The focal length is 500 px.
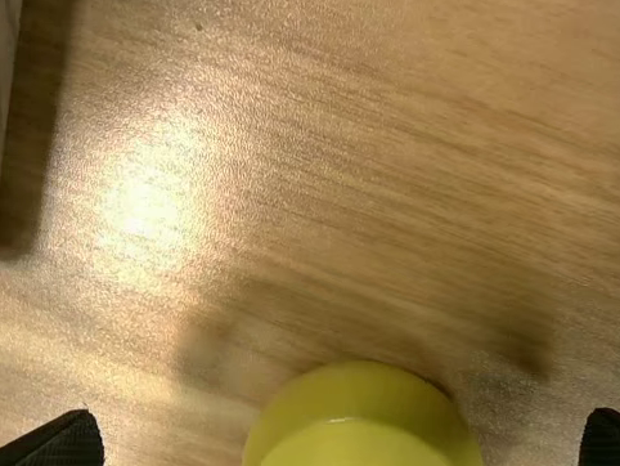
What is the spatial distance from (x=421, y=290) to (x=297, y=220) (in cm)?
2.9

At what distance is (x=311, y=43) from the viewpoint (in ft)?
0.301

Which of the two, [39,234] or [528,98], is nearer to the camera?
[528,98]

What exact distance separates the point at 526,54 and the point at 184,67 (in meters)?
0.062

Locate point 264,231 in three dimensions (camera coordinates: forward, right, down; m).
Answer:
(0.102, -0.009, 0.000)

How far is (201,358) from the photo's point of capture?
4.42 inches

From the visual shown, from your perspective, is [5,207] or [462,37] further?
[5,207]

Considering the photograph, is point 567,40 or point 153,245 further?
point 153,245

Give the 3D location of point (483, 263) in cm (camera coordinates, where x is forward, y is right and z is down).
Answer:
(9.7, 3.4, 0.6)

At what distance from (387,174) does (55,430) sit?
0.239 feet

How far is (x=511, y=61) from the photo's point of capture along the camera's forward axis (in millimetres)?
87

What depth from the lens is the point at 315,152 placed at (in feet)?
0.317

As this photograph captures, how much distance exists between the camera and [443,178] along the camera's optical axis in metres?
0.094

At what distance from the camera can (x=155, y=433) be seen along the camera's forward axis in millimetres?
119

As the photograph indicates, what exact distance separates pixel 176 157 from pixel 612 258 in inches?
3.43

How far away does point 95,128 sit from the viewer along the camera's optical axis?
102mm

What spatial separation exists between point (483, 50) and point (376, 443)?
72 mm

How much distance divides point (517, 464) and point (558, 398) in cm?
1.9

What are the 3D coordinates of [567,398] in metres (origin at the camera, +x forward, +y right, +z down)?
(0.101, 0.054, 0.035)

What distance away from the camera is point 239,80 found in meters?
0.095

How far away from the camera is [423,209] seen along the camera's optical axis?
0.096 meters
